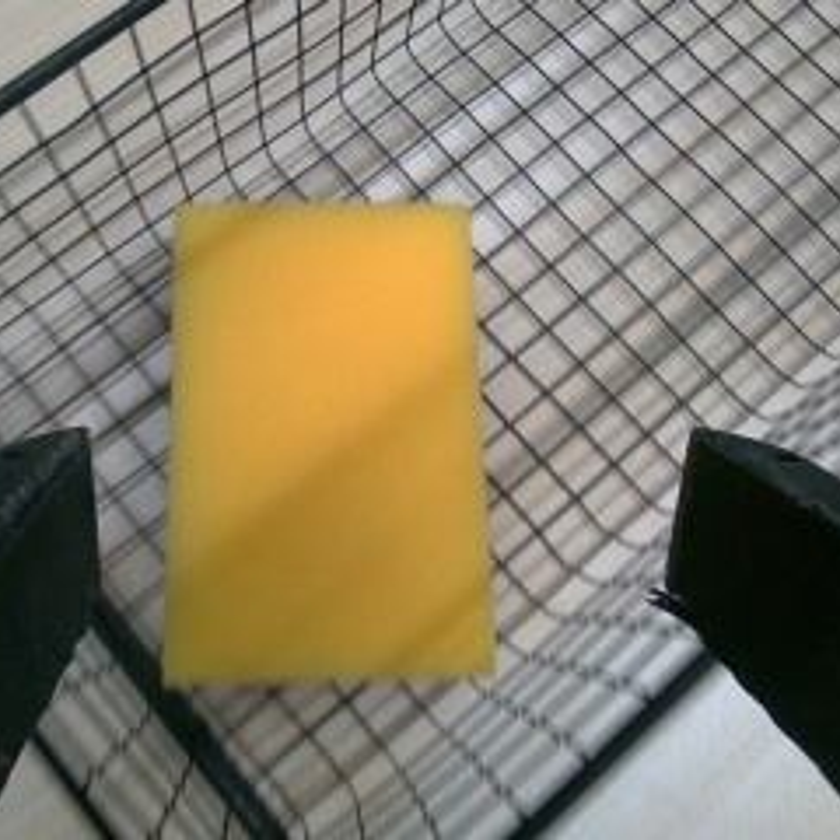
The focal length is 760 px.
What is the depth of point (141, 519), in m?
0.193
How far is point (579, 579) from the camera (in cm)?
19.2
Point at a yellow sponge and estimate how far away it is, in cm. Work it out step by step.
Location: (327, 456)
Edge pixels: (329, 208), (329, 677)
Size in pixels = 677 - 208 = 469 px
True size: about 10.3 cm
Depth = focal length * true size / size in pixels = 760 * 10.3 / 469 = 16.7 cm
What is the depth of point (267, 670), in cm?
15.4
